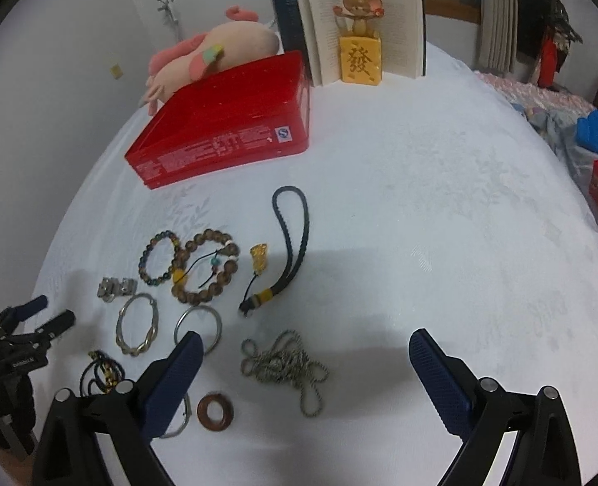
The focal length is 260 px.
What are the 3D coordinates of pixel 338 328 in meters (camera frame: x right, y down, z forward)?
(0.027, 0.059, 0.169)

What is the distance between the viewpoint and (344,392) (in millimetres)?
144

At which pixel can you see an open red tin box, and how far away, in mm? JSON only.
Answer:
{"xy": [223, 129], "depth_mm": 255}

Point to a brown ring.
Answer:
[215, 411]

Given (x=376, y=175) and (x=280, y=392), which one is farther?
(x=376, y=175)

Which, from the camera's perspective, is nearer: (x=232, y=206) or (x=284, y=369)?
(x=284, y=369)

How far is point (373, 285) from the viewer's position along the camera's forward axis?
180 millimetres

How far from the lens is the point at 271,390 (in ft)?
0.509

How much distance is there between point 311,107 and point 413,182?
209 millimetres

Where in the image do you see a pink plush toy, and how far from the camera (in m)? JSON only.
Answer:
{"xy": [214, 54], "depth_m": 0.360}

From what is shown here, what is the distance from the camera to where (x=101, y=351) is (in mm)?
201

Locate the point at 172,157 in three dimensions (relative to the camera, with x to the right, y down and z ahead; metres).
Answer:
(-0.159, -0.110, 0.283)

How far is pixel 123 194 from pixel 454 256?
466 mm

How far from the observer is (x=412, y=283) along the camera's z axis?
0.567 ft

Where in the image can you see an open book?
(401, 33)

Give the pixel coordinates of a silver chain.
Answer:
(285, 362)

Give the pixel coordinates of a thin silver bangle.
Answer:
(200, 329)

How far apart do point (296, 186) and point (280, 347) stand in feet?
0.507

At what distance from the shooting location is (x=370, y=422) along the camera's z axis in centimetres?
12.8

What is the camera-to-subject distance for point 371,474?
10.7 cm

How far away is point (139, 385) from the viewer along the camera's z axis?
61 mm

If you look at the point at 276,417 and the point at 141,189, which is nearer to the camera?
the point at 276,417

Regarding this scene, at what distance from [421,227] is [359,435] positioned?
6.53 inches
